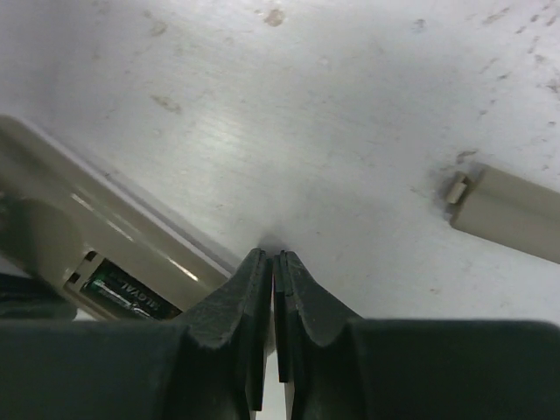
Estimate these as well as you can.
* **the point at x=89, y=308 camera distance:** 0.141 m.
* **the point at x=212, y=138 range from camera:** 0.132 m.
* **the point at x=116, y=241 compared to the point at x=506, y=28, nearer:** The point at x=506, y=28.
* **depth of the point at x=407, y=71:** 0.119 m.
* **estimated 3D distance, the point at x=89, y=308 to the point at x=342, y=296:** 0.098 m.
